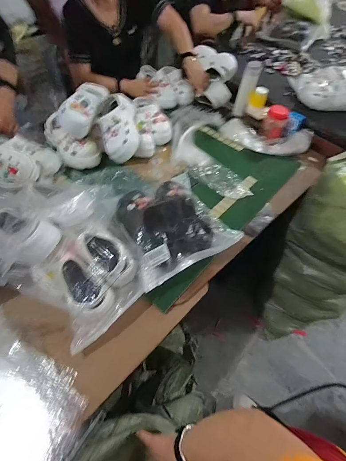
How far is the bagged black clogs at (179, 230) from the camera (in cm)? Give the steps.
Edge pixels: (143, 287), (242, 232)
True size ≈ 31.9 cm
Size in pixels = √((242 − 143)² + (287 − 232)²) = 113 px
Focal length ≈ 250 px
Depth = focal length × true size / size in pixels = 250 × 31.9 / 113 = 70.6 cm
